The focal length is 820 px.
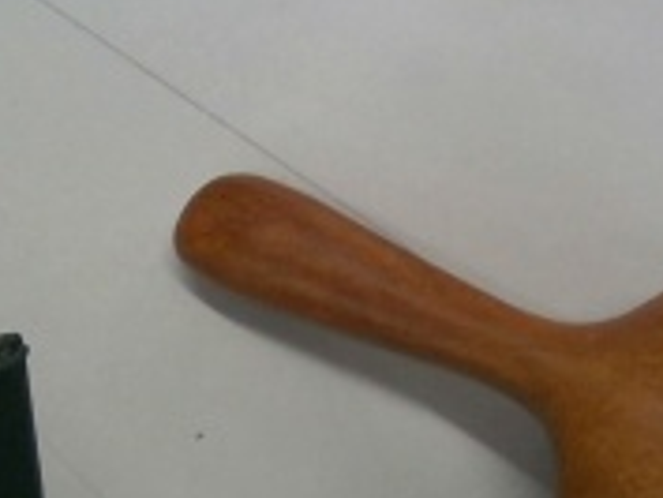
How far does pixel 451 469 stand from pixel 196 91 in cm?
12.8

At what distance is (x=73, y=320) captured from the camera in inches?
8.25

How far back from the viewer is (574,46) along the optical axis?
22.2cm

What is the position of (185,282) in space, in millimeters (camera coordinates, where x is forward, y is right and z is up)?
(209, -37, -9)

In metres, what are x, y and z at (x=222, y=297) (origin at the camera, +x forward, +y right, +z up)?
(0.205, -0.027, -0.013)

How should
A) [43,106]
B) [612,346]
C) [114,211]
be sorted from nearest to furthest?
[612,346]
[114,211]
[43,106]

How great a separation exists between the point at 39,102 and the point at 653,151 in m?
0.171

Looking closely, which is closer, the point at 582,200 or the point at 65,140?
the point at 582,200

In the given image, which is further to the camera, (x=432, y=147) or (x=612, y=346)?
(x=432, y=147)

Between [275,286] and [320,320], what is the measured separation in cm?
1.3

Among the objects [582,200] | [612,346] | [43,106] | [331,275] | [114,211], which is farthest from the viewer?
[43,106]

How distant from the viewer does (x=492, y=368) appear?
0.159 metres

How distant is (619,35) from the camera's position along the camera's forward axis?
0.726ft

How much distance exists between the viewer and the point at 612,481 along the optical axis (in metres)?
0.134

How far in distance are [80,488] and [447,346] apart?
0.306 feet

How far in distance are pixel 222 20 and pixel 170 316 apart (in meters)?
0.094

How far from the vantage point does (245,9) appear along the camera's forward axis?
0.248 m

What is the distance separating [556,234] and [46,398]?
0.431 feet

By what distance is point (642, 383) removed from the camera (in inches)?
5.51

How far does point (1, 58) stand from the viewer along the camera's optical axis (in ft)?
0.837

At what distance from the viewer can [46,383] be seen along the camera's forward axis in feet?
0.664

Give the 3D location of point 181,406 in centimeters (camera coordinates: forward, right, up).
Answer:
(19.4, -3.6, -3.8)

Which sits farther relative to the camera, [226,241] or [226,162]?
[226,162]
